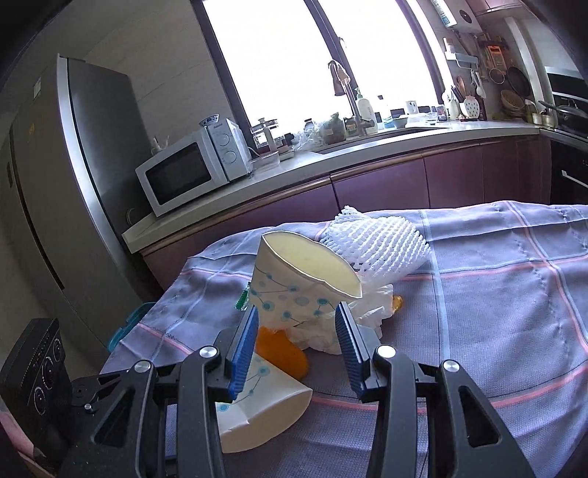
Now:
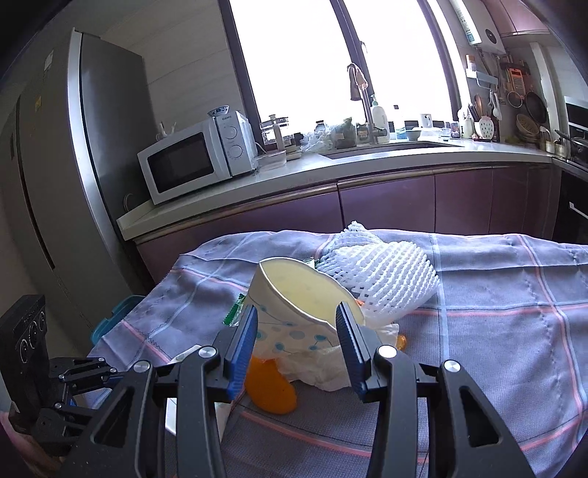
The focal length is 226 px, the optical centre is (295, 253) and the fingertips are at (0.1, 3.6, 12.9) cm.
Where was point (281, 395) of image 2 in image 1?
[292, 360]
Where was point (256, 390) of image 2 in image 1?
[270, 359]
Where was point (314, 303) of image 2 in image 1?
[314, 271]
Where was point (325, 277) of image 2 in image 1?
[321, 247]
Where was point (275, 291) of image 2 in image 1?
[276, 257]
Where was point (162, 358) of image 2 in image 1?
[181, 349]
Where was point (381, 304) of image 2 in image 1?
[374, 268]
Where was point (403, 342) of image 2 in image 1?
[399, 301]
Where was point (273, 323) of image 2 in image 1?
[278, 290]
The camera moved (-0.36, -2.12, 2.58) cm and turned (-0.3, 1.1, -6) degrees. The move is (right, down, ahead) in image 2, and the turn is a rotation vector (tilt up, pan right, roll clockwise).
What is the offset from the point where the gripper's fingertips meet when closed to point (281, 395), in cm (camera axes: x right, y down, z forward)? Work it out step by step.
In image 1: (292, 360)
Lens distortion: too large to triangulate
Estimated depth: about 15.3 cm
Right of the camera: about -1.1 cm
Down from the camera: about 11.1 cm
Offset = (right, down, depth) - fingertips = (-1.1, 11.1, 15.3) - (0.1, 3.6, 12.9) = (-1.2, 7.5, 2.4) cm
Between the fingers? no
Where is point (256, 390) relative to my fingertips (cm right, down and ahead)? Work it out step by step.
In image 1: (270, 359)
Lens distortion: too large to triangulate
Estimated depth: about 15.7 cm
Right of the camera: about -3.1 cm
Down from the camera: about 11.1 cm
Offset = (right, down, depth) - fingertips = (-3.1, 11.1, 15.7) - (0.1, 3.6, 12.9) = (-3.2, 7.5, 2.8) cm
Between the fingers? no
